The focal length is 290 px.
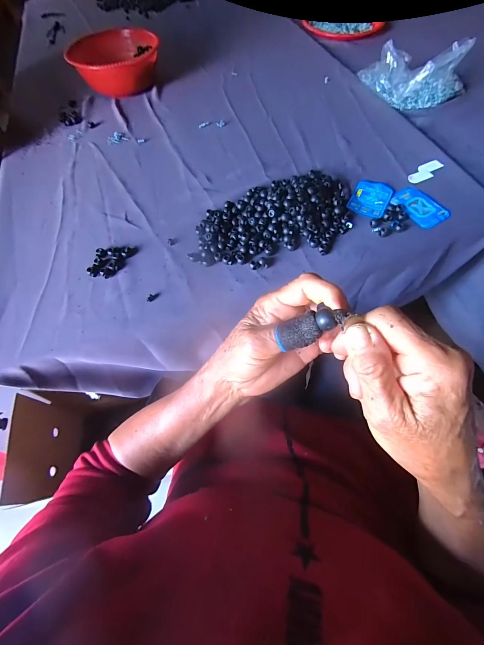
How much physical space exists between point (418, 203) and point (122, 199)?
570mm

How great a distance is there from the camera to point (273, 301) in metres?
0.22

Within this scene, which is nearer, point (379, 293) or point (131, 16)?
point (379, 293)

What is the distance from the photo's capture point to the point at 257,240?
496 mm

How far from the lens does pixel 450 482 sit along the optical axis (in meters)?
0.17

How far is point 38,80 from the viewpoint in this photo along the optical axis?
923 millimetres

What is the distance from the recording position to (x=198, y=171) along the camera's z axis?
0.62 metres

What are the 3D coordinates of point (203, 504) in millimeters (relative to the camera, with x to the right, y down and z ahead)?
(-31, 144, 231)

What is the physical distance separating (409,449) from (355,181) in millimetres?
561

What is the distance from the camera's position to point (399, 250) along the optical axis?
0.49 m

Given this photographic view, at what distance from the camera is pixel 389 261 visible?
1.643 feet

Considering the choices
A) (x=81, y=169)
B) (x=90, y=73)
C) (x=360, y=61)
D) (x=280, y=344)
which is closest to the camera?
(x=280, y=344)

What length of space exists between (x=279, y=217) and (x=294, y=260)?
0.269 ft

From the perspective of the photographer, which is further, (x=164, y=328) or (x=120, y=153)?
(x=120, y=153)

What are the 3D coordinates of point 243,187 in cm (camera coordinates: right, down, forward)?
(0.2, -27.1, 58.6)

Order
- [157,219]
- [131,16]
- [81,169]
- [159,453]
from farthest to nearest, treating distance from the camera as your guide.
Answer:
[131,16] > [81,169] > [157,219] > [159,453]

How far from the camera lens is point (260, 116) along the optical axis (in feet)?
2.35

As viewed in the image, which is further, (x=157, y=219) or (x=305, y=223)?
(x=157, y=219)

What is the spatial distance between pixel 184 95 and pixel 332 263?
672mm

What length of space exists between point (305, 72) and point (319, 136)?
0.32 metres

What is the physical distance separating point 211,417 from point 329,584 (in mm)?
143

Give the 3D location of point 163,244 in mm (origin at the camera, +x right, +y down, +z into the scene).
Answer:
(-140, -139, 521)

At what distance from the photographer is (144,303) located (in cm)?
45.7
